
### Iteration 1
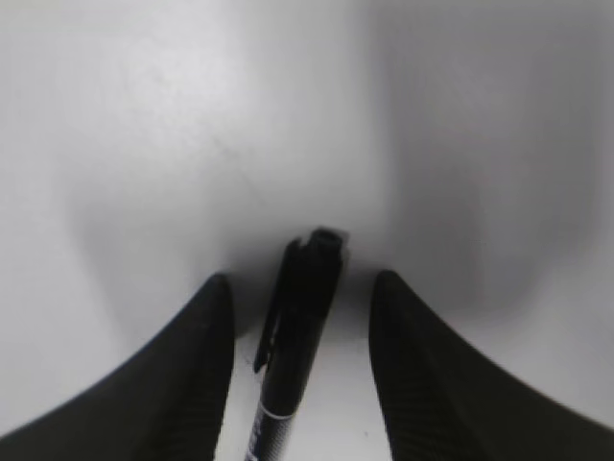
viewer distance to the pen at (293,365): 11.5 cm.
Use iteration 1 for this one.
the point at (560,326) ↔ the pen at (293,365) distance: 7.0 cm.
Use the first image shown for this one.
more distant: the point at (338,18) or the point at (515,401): The point at (338,18).

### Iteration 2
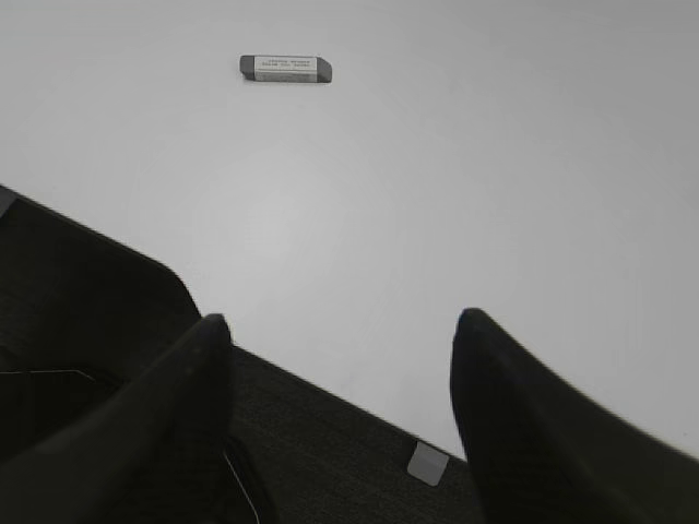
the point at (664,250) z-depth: 35.1 cm.
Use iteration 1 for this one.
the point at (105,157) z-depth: 10.2 cm.
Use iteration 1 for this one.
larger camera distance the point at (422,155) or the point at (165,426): The point at (422,155).
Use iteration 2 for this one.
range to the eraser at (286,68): 37.5 cm.
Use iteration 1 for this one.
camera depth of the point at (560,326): 12.2 cm.
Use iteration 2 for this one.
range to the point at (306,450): 95.2 cm.
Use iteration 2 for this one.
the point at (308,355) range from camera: 31.3 cm.
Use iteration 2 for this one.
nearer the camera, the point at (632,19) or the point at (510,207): The point at (510,207).
